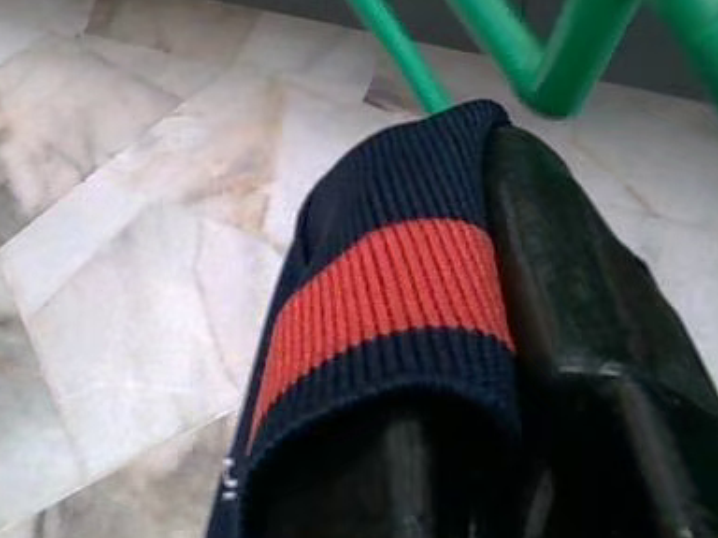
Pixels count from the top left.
The real-world distance between the point at (71, 101) and the point at (182, 241) is approximately 35.4cm.
In camera coordinates, the point at (116, 283) has a depth of 93.8cm.
From the viewpoint of this photo, the point at (191, 86) is 115.0cm away.
